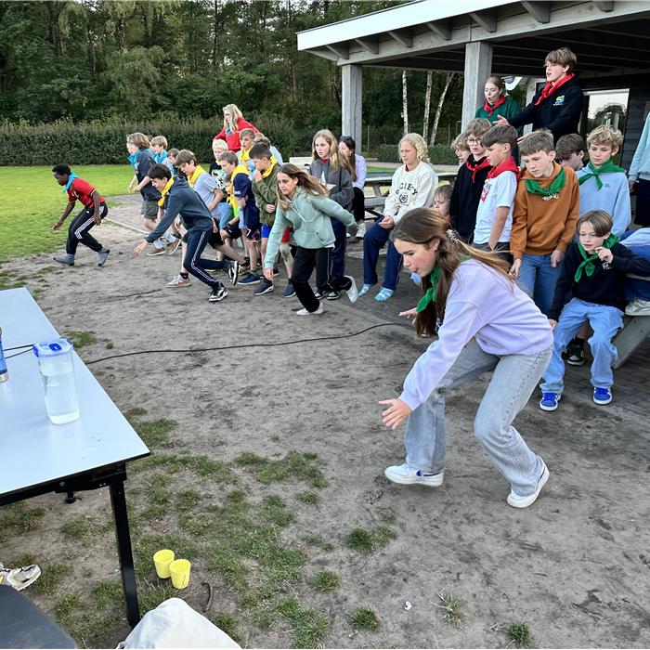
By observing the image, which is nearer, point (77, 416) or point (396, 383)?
point (77, 416)

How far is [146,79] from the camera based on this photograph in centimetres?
4138

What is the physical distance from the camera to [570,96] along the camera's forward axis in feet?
18.6

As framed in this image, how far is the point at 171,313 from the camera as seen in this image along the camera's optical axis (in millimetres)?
6695

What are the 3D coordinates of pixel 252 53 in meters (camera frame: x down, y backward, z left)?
(-21.60, -48.28, 5.80)

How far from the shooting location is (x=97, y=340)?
587 cm

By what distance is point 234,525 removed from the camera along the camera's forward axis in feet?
10.0

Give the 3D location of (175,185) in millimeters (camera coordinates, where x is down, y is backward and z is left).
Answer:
(-1633, -7094, 1752)

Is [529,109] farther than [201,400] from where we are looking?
Yes

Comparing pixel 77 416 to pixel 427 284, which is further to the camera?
pixel 427 284

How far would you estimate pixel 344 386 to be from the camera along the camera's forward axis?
471 centimetres

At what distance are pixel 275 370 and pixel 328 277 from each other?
6.34 ft

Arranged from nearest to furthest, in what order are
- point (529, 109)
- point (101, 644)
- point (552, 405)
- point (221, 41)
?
point (101, 644) → point (552, 405) → point (529, 109) → point (221, 41)

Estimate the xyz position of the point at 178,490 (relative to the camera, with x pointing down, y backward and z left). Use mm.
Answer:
(919, -3367, 811)

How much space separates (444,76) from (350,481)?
145ft

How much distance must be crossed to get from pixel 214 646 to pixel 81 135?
32724 mm

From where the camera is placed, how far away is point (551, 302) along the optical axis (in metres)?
4.98

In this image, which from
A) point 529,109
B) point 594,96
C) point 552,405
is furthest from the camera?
point 594,96

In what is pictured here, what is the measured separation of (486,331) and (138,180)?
360 inches

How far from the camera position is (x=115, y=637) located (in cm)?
236

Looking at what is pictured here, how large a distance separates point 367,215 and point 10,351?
353 inches

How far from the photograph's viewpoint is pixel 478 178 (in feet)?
18.4

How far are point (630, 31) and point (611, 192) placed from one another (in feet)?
17.4
